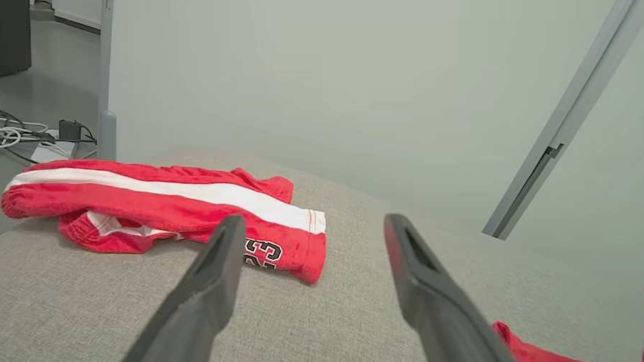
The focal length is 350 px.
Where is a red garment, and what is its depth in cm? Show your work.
Pixel: (124, 204)
Opposite edges: (7, 186), (324, 232)
Apparent size = sqrt((324 - 7)**2 + (232 - 186)**2) = 320 px
Actual size ~ 29.0 cm
Depth = focal length * actual size / apparent size = 350 * 29.0 / 320 = 31.7 cm
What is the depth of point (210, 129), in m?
0.84
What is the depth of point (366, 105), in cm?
75.7
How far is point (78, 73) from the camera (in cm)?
189.4
